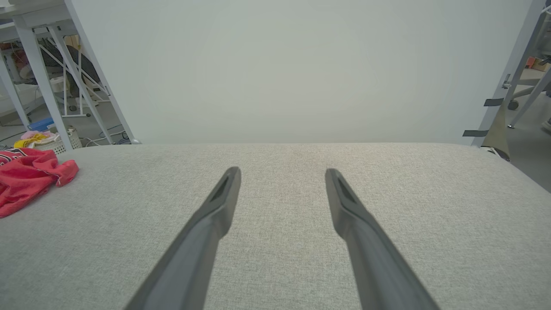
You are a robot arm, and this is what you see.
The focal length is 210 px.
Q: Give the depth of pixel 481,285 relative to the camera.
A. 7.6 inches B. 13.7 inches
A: A. 7.6 inches
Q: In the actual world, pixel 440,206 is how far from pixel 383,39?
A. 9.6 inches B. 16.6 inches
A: B. 16.6 inches
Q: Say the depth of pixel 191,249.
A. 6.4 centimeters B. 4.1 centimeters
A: A. 6.4 centimeters
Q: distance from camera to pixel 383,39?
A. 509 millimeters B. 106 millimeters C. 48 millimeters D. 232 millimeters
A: A. 509 millimeters
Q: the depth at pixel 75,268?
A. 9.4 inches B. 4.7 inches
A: A. 9.4 inches
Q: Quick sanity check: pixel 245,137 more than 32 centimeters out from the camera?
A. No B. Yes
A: B. Yes
